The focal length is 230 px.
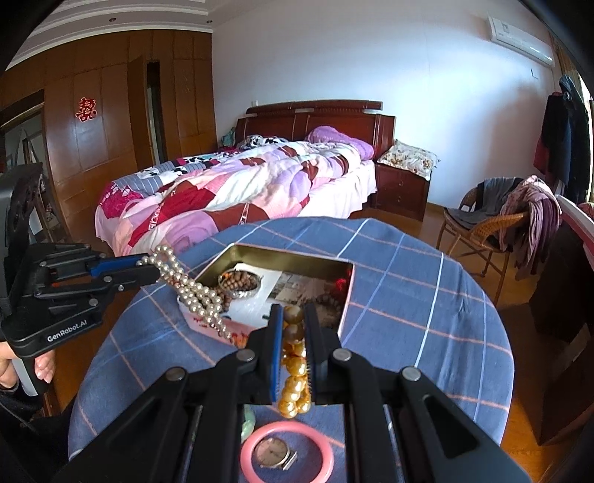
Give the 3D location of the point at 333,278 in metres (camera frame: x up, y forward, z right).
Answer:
(-0.037, 0.333, 0.065)

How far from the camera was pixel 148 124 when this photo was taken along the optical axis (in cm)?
201.6

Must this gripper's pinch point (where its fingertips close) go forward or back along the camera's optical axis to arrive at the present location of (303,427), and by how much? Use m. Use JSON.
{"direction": "forward", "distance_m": 0.030}

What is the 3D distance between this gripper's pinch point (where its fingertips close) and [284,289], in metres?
0.203

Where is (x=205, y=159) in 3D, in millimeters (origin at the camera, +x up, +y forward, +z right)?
(883, 1914, -790)

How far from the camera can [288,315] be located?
0.111m

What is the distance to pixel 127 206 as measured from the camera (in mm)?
963

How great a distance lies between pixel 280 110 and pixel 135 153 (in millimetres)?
1928

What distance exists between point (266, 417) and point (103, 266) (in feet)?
0.646

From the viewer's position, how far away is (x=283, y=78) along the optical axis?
2.193m

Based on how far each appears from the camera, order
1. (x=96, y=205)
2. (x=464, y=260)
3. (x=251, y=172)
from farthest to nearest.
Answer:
(x=96, y=205) → (x=464, y=260) → (x=251, y=172)

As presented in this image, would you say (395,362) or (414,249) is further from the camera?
(414,249)

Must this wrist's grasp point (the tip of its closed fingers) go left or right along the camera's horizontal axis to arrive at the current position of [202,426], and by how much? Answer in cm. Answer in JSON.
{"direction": "left", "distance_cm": 2.2}

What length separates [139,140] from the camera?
2126 mm

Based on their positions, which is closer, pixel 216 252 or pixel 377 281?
pixel 377 281

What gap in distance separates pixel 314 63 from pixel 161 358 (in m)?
2.872

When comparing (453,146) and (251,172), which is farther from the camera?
(453,146)

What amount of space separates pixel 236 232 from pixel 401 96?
225.3 centimetres

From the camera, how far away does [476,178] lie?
1589 millimetres

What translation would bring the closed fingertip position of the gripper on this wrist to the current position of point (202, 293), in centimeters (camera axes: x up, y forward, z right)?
(0.7, 2.9, -6.6)

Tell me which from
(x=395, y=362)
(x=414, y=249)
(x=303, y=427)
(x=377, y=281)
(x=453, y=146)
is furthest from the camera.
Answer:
(x=453, y=146)

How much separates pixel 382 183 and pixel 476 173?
1039mm

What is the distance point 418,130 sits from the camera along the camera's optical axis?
5.665 ft

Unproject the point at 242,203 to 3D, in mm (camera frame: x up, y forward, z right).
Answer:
(180, 794, -171)

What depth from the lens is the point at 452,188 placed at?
1800mm

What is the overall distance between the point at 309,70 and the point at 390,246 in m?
2.614

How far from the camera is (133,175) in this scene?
1.468m
